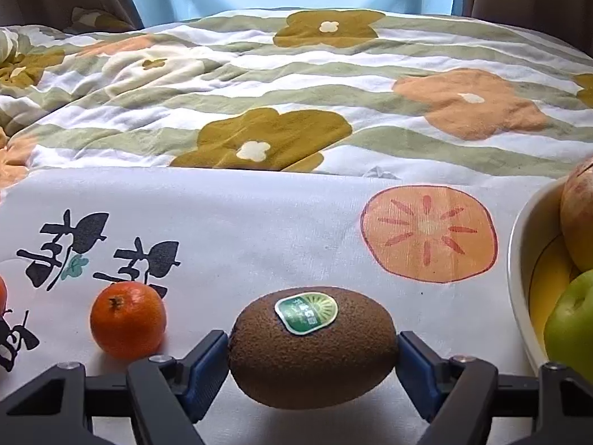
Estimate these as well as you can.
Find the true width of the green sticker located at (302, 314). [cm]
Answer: 1.8 centimetres
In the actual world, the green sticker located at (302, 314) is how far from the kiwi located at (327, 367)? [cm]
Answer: 1.8 centimetres
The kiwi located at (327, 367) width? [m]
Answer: 0.053 metres
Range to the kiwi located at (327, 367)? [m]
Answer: 0.120 metres
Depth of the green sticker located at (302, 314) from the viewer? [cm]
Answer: 12.7 centimetres
